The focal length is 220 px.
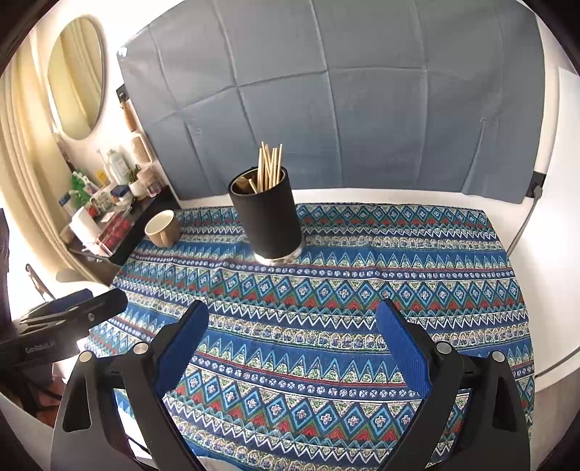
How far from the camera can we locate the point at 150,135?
56.4 centimetres

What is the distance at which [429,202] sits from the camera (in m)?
0.48

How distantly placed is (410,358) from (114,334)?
1.917 ft

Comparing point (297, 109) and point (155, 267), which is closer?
point (297, 109)

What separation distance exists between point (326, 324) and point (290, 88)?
0.47 metres

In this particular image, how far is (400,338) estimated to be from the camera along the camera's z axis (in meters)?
0.08

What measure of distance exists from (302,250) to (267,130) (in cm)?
29.9

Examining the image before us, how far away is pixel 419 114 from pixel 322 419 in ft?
1.92

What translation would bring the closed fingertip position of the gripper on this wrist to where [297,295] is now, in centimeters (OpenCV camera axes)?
(1.3, 6.0, 25.7)

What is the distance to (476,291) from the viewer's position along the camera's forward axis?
0.30 metres

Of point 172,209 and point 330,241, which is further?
point 172,209

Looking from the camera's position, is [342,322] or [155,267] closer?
[342,322]

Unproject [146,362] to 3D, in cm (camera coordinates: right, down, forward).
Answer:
(-5.2, 4.5, 6.1)

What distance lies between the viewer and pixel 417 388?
0.06 metres

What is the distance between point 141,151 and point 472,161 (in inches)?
38.79

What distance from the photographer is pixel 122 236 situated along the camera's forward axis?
0.54 metres

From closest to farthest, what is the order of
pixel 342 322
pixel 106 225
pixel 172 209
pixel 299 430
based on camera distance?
pixel 299 430
pixel 342 322
pixel 106 225
pixel 172 209

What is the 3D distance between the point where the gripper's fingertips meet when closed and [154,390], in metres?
0.09

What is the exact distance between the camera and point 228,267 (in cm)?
46.3

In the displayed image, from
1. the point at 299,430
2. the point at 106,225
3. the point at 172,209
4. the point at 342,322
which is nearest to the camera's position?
the point at 299,430

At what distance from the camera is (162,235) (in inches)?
19.82

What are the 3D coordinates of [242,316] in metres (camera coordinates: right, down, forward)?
(-0.083, 0.133, 0.377)

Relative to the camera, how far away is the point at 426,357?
0.06 meters

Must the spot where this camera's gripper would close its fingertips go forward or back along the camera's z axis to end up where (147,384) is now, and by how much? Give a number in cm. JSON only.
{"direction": "back", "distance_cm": 7.9}

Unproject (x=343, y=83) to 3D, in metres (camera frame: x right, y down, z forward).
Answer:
(0.114, -0.328, 0.368)

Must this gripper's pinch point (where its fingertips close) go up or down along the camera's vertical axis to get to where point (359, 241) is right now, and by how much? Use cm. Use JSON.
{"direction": "up", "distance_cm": 3.5}

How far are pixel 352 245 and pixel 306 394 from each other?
296mm
